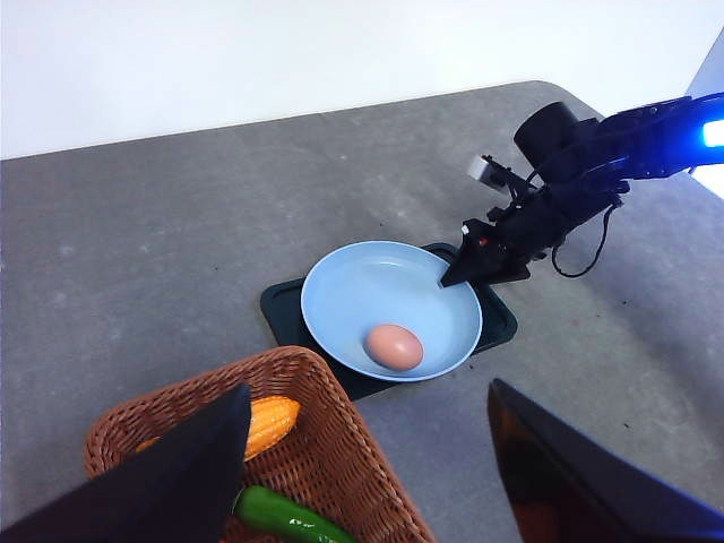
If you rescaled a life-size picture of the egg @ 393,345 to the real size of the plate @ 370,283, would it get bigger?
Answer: yes
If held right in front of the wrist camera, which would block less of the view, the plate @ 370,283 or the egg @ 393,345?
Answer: the egg
